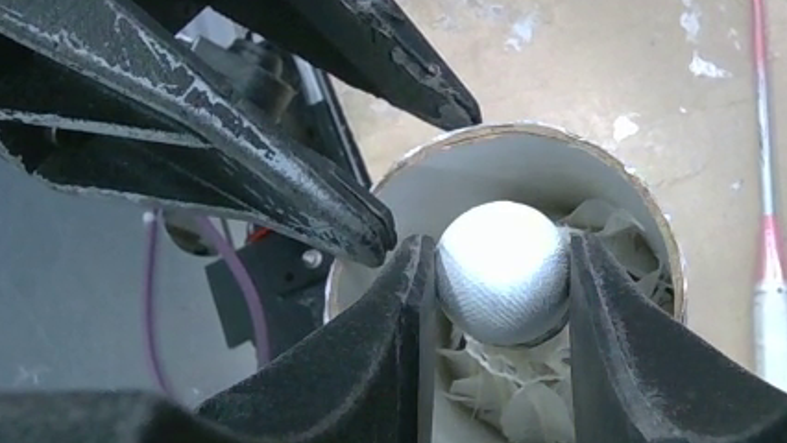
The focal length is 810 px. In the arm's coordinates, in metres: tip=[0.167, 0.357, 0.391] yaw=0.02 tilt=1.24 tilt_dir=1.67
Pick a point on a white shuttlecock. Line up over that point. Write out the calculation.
White shuttlecock: at (501, 244)
Spot straight below the gripper: (505, 248)
Error right in the picture ≈ 0.002 m
Error up in the picture ≈ -0.001 m
Picture right, in the arm's axes = (cos(yaw), sin(yaw)) = (cos(0.02), sin(0.02)) = (1.000, 0.020)
Picture up, in the arm's axes = (-sin(yaw), cos(yaw)) = (-0.020, 1.000)
Move = error right · picture right + error up · picture up = 0.002 · (1.000, 0.020) + (-0.001) · (-0.020, 1.000) = (0.002, -0.001) m
New position = tip + move = (0.167, 0.357) + (0.002, -0.001) = (0.169, 0.356) m
Length of the move = √(0.002² + (-0.001)²) = 0.002 m
Lined up to begin with (within 0.02 m)? 0.002 < 0.02, so yes
